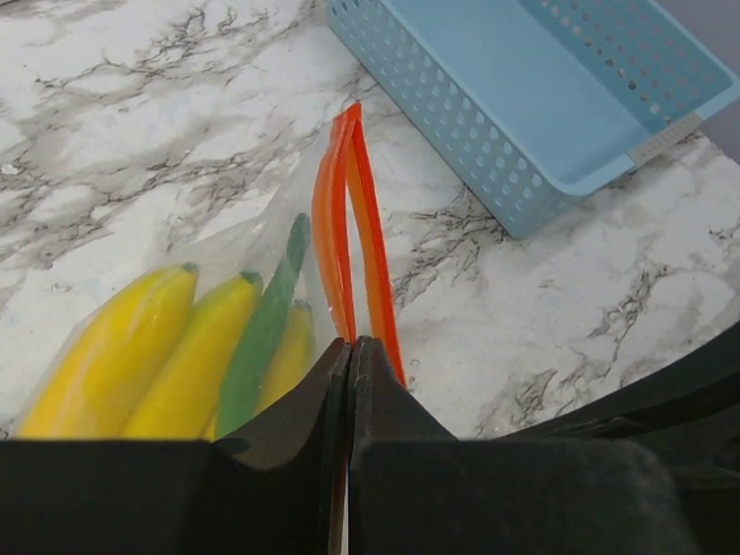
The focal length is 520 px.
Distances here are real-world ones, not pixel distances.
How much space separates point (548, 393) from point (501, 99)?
26.2 centimetres

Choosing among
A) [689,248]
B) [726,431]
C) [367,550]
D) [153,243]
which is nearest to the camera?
[367,550]

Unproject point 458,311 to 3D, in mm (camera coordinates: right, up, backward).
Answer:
(64, -25, -371)

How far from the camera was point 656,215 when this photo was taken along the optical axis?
0.434 meters

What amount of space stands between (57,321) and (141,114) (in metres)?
0.173

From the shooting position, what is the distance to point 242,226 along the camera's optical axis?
1.225 feet

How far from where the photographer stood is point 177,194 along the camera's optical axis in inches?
14.93

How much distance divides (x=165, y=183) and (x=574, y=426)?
0.342 metres

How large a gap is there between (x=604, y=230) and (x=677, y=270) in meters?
0.067

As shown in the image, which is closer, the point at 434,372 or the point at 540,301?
the point at 434,372

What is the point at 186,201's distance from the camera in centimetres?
37.8

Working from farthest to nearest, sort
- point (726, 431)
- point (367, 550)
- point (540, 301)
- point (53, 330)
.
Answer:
1. point (540, 301)
2. point (53, 330)
3. point (726, 431)
4. point (367, 550)

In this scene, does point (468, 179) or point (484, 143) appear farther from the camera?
point (468, 179)

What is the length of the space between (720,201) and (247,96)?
1.383 feet

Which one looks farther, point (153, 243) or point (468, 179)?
point (468, 179)

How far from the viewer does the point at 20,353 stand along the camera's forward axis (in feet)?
1.043

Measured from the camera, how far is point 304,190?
390mm

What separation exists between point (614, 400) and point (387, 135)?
1.120 ft

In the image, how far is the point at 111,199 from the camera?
0.370 m

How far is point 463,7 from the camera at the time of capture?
1.654 feet

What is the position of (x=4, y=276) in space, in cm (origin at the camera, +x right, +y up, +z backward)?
(-23.7, 0.1, -33.6)

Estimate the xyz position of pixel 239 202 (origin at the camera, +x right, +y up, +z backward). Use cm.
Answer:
(-9.6, 5.5, -38.3)

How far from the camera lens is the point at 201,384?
0.224 metres
